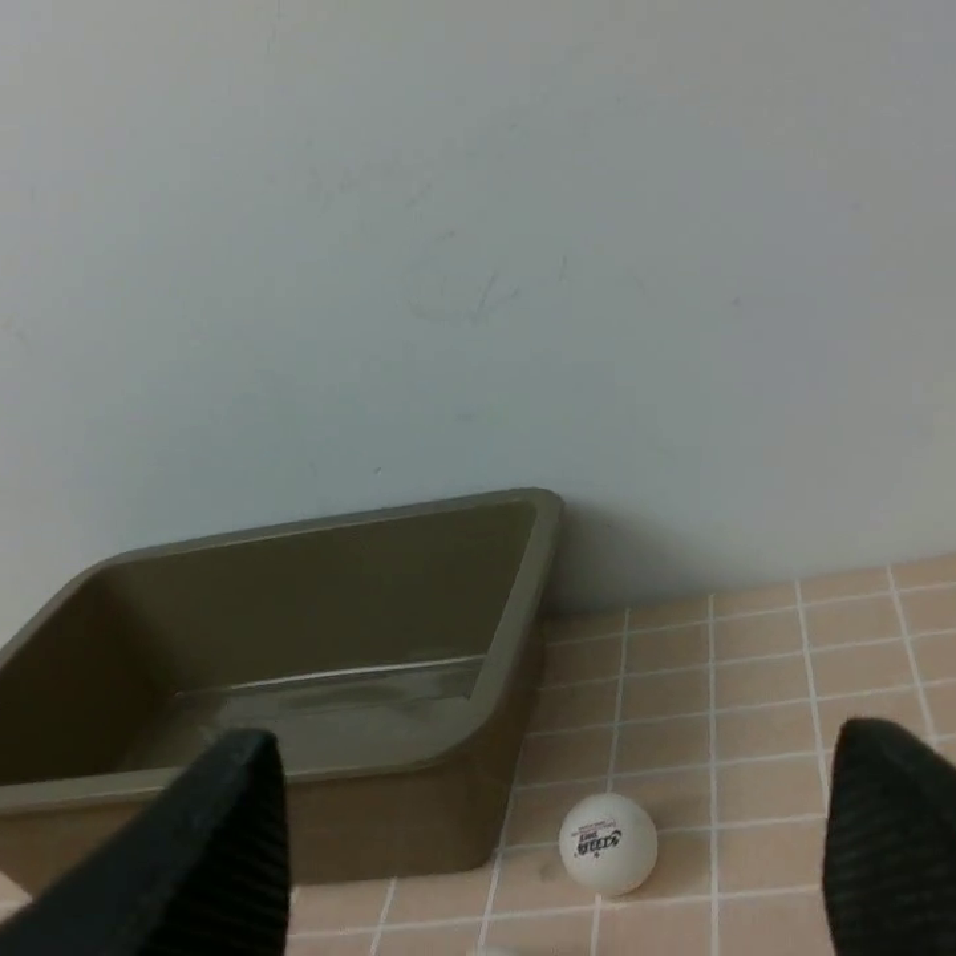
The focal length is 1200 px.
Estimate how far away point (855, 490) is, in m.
0.649
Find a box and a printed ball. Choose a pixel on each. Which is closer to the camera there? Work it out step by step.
Box: at (355, 598), depth ≈ 69.1 cm
Printed ball: at (607, 845), depth ≈ 48.1 cm
Compare the depths: 48.1 < 69.1
Closer to the camera: printed ball
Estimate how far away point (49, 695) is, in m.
0.655
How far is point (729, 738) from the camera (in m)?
0.571
